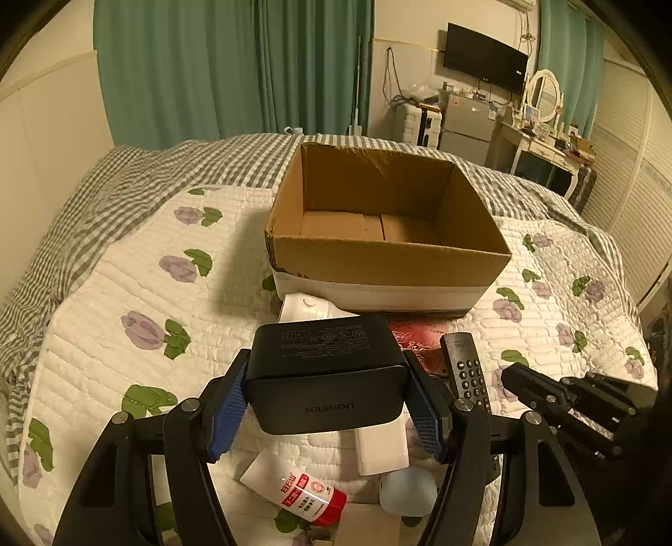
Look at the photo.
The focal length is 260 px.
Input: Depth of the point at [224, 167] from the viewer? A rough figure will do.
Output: ~425 mm
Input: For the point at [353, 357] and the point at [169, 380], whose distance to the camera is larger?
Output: The point at [169, 380]
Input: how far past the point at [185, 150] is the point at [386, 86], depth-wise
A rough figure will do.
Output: ~1031 mm
